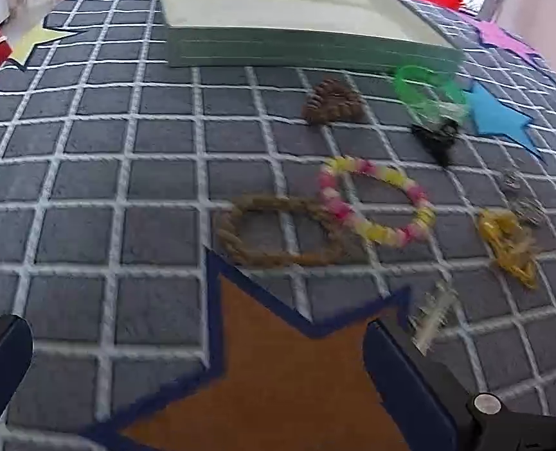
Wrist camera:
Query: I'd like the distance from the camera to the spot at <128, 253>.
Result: About 6.9 inches from the camera.
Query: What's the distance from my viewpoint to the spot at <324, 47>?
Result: 12.0 inches or so.
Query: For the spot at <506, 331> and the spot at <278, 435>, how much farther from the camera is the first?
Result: I'd say 2.0 inches.
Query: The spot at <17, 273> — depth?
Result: 6.1 inches.
